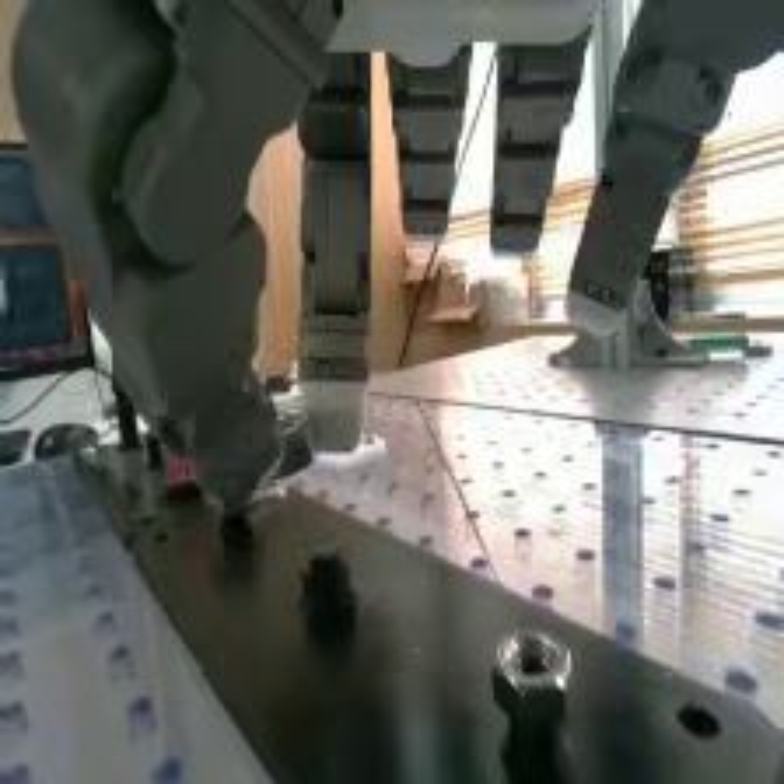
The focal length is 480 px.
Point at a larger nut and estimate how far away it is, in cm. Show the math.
Pixel: (533, 670)
Opposite edges: (495, 680), (568, 680)
Size in the image = 568 − 495 = 73 px
Real size ≈ 1.2 cm
Distance = focal length × real size / size in the image = 480 × 1.2 / 73 = 7.9 cm
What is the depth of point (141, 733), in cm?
10.9
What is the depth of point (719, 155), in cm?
218.5
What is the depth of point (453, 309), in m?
3.120
